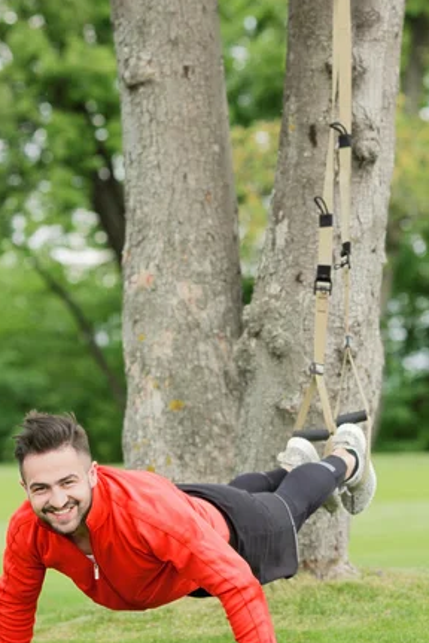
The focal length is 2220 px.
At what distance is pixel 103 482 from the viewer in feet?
26.7

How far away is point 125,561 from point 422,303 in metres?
60.5

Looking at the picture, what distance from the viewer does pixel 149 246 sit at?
40.5 ft

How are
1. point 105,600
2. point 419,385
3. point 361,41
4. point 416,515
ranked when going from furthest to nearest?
point 419,385, point 416,515, point 361,41, point 105,600

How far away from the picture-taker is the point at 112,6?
12525mm

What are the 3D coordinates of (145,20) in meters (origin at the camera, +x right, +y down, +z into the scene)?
(-0.38, -1.67, 12.36)

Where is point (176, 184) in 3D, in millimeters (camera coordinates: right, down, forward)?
(-210, -758, 12297)

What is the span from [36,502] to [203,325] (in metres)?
4.52

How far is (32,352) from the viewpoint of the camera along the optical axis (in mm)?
69310

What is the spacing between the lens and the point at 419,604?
12.0 metres

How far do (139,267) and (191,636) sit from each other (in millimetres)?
2189

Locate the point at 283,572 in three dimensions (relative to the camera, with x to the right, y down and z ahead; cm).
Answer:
(28, 101, 898)

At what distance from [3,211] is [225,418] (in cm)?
3637

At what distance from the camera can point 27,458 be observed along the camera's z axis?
783cm

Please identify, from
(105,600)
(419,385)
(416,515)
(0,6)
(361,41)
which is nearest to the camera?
(105,600)

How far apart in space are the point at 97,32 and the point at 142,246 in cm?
3960

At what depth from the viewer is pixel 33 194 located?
50177mm

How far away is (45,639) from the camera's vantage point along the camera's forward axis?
475 inches

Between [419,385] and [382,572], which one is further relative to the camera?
[419,385]

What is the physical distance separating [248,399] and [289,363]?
15.9 inches

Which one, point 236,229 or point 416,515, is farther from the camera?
point 416,515

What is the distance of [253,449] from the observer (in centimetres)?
1195
